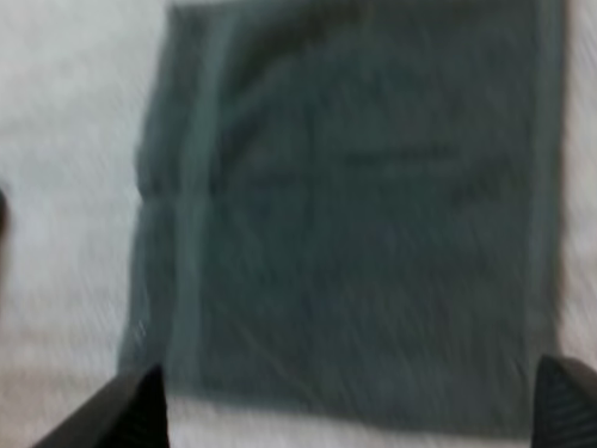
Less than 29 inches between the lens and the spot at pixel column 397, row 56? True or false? True
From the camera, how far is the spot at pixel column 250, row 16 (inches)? 19.7
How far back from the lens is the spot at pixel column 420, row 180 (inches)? 15.6
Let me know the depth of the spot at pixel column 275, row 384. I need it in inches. 16.5
